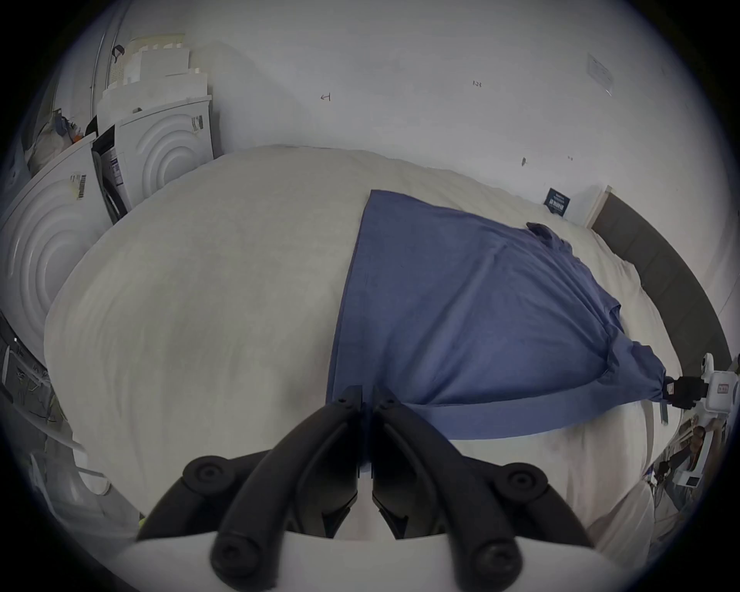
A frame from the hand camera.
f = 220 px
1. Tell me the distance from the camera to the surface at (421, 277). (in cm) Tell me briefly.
It's about 27.7 cm away.
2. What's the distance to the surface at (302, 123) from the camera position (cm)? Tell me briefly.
I'd estimate 79.3 cm.
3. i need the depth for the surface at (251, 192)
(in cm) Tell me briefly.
Somewhere near 41.3 cm.
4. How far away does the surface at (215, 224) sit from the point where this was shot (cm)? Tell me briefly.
The surface at (215, 224) sits about 31.8 cm away.
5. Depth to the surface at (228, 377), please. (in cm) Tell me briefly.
The depth is 16.4 cm.
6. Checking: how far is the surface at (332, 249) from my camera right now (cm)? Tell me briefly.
That's 29.8 cm.
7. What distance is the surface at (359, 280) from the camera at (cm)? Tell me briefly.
25.6 cm from the camera.
